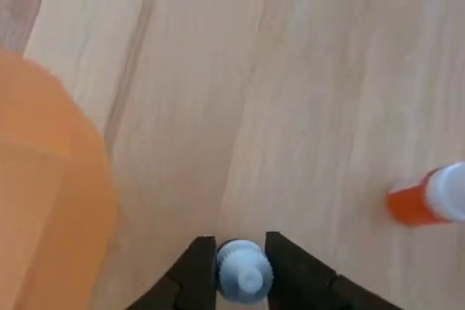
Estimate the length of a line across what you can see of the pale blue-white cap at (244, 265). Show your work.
True size: about 1.8 cm
Opposite edges: (244, 240), (244, 304)
Apparent size = 304 - 240 = 64 px
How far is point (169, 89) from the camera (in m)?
0.134
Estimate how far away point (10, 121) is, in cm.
12.8
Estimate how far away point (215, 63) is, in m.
0.137
